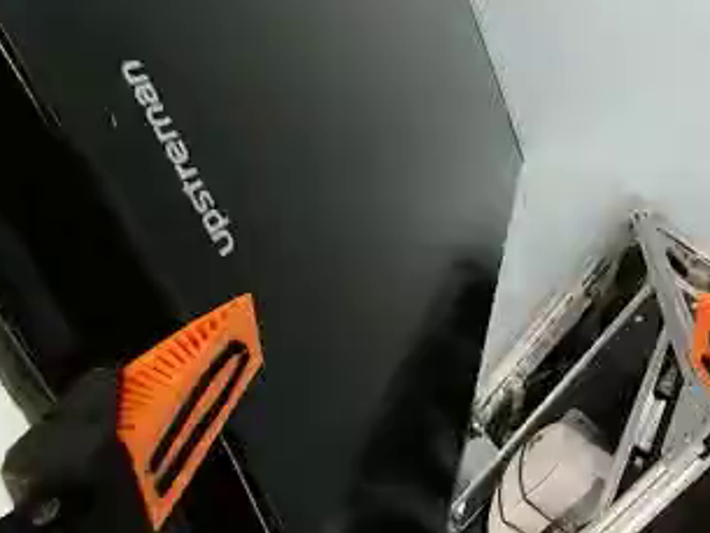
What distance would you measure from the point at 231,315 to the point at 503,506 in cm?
58.4

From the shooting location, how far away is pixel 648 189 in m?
0.837

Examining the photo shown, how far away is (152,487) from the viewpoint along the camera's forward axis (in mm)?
145

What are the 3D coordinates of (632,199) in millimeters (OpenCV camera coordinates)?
(457, -107, 853)

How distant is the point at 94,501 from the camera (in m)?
0.130

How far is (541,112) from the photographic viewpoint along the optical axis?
84.3 centimetres

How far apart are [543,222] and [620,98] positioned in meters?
0.245

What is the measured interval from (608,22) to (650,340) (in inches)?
18.79

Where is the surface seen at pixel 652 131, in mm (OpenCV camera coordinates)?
(470, -210, 795)

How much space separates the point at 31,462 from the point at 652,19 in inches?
34.66

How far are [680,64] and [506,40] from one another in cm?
27.3

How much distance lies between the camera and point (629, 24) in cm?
74.1

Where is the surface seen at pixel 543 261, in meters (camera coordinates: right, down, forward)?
(0.333, -0.005, 0.953)

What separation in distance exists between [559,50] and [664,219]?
1.074 feet

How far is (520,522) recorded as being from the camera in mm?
652

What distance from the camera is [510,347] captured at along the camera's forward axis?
41.40 inches

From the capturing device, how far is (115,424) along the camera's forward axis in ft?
0.457

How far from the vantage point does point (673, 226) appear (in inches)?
32.67
